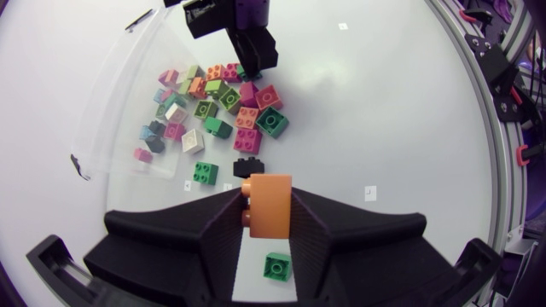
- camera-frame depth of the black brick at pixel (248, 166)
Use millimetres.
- The camera sees the black brick at pixel (248, 166) at a depth of 242 millimetres.
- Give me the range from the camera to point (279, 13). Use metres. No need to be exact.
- Point (279, 13) has a depth from the camera of 0.36 metres.
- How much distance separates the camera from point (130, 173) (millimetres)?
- Point (130, 173) sits 236 millimetres from the camera.
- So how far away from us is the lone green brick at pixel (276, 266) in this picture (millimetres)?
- The lone green brick at pixel (276, 266) appears at a camera distance of 204 millimetres.
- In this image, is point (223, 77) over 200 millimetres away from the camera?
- yes
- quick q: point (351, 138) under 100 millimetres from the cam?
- no
